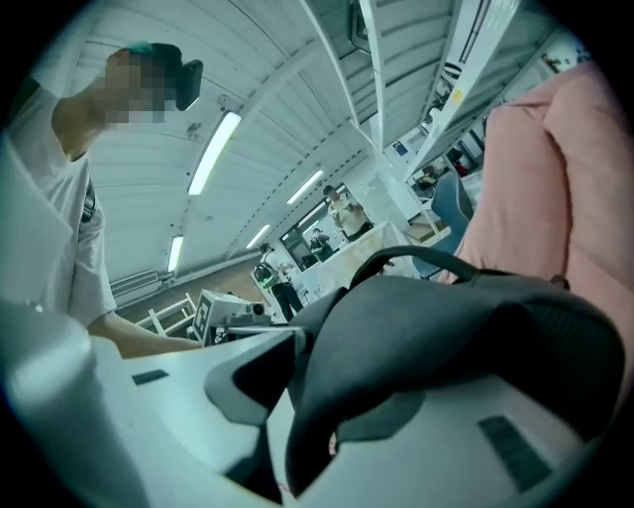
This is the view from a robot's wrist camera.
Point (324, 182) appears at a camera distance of 172.0 inches.
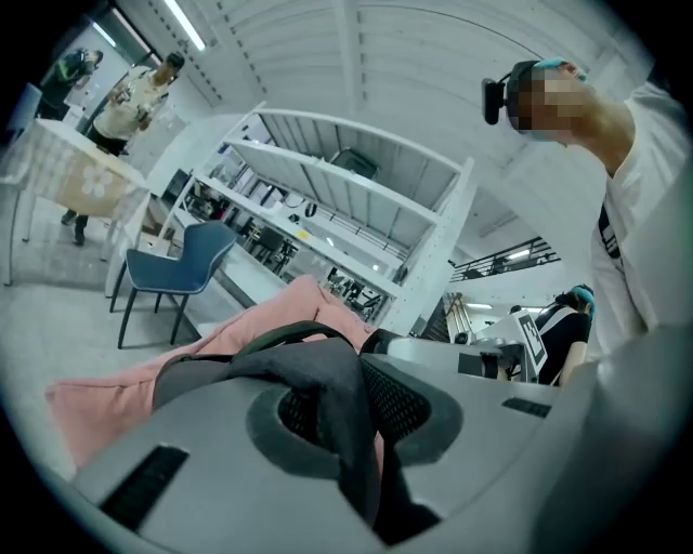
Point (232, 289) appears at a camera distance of 59.9 inches.
